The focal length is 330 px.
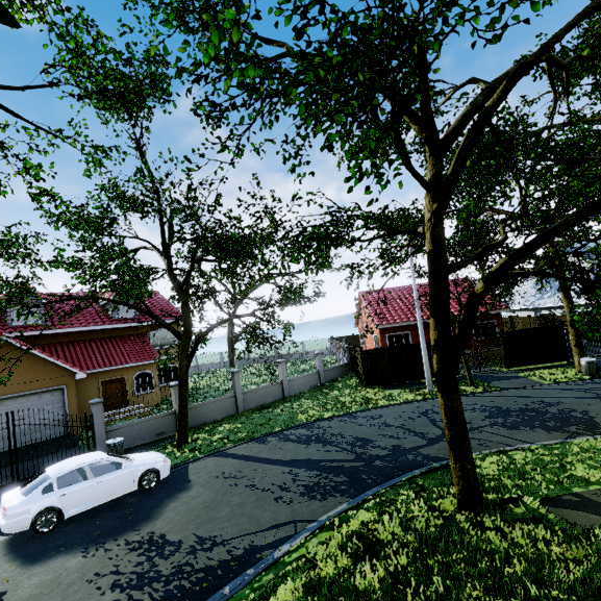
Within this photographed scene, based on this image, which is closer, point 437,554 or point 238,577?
point 437,554

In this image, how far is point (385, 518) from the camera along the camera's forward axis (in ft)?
23.5

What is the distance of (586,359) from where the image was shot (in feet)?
58.7

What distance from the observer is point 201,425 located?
57.6 feet

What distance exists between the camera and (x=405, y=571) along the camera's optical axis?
5.55 metres

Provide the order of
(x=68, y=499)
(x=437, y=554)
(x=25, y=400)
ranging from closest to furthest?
(x=437, y=554) < (x=68, y=499) < (x=25, y=400)

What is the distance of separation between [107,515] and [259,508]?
4.56 metres

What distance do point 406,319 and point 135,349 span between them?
21.0 m

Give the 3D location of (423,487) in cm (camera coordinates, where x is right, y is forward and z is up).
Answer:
(327, 884, -504)

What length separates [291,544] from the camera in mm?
7026

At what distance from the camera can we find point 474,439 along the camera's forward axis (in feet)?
38.1

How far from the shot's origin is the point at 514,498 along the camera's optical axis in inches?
308

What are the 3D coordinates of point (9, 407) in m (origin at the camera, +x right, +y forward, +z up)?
(-14.03, 15.53, -5.22)

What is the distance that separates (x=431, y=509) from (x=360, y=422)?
7.23 metres

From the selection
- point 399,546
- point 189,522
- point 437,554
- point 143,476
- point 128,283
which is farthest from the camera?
point 128,283

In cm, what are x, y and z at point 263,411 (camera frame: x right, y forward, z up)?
(-213, 1855, -634)

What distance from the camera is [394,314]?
2801 cm

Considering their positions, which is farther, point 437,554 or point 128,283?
point 128,283

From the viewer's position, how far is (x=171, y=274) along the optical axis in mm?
15882

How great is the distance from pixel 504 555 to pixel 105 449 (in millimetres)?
14998

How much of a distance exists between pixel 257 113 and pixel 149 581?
29.3ft

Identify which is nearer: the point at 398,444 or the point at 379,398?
the point at 398,444

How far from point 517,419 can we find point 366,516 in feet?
28.9
